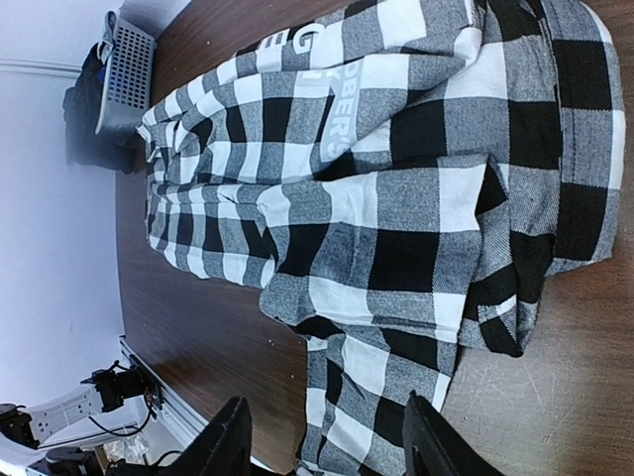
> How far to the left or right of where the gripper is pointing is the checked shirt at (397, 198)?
My estimate is 0.044 m right.
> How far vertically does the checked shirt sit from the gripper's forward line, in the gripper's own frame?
Target offset 0.027 m up.
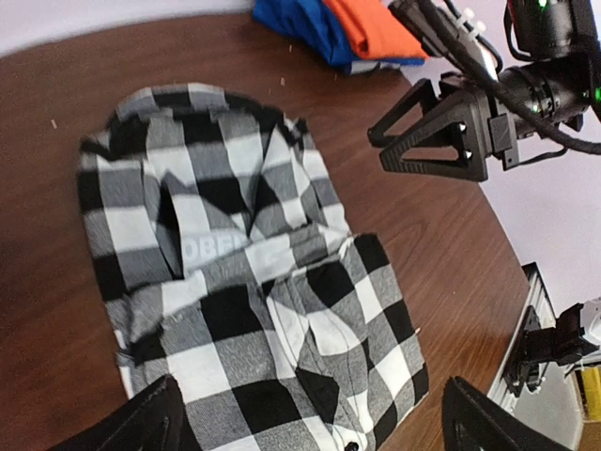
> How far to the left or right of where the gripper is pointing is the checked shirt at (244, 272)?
My estimate is 0.052 m left.
